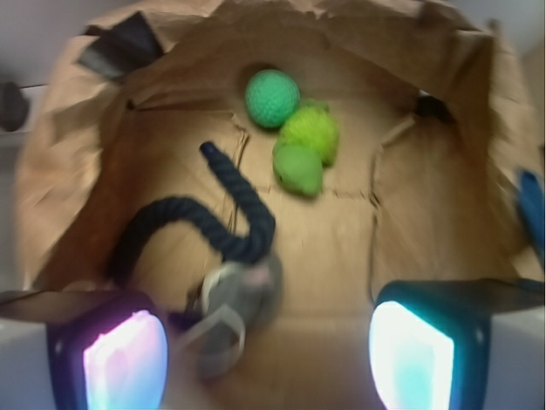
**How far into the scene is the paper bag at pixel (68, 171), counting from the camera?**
Around 12.0 cm

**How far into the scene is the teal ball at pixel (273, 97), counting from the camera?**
Around 20.0 cm

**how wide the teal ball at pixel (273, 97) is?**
Around 4.1 cm

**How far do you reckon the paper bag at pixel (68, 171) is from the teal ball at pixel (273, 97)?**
Around 13.9 cm

